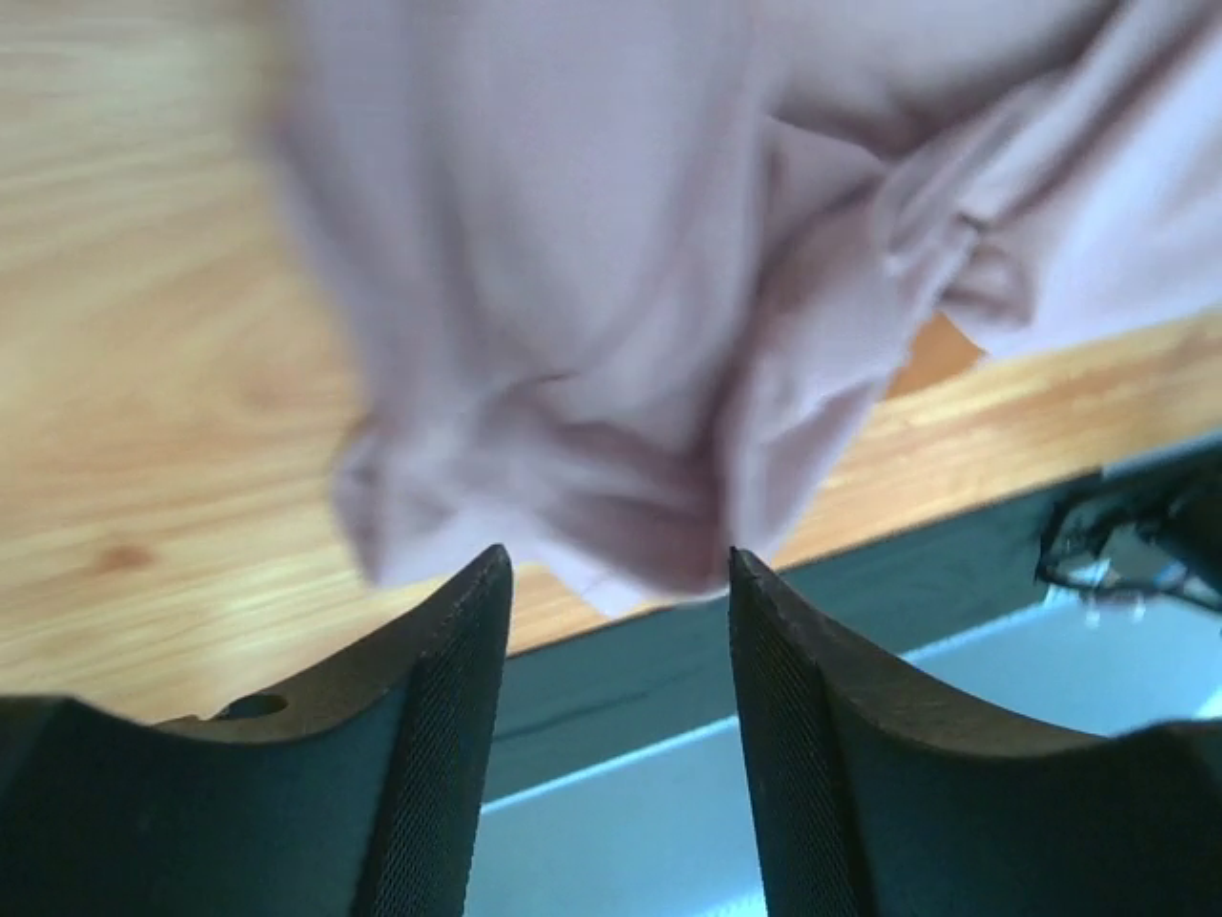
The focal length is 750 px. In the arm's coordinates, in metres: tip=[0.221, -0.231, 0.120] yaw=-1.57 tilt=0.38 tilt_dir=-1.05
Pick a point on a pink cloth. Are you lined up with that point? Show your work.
Pink cloth: at (634, 243)
Spot straight below the gripper: (506, 318)
Gap right in the picture ≈ 0.041 m
Gap up in the picture ≈ 0.020 m
Picture right, in the arm's axes = (cos(yaw), sin(yaw)) = (cos(-1.57), sin(-1.57)) = (0.001, -1.000)
Picture up, in the arm's axes = (-sin(yaw), cos(yaw)) = (1.000, 0.001)
Move = gap right × picture right + gap up × picture up = 0.041 × (0.001, -1.000) + 0.020 × (1.000, 0.001) = (0.020, -0.041) m
New position = tip + move = (0.221, -0.231) + (0.020, -0.041) = (0.241, -0.272) m
Length of the move = √(0.020² + (-0.041)²) = 0.046 m
Lined up (within 0.02 m)? 0.046 ≥ 0.02, so no
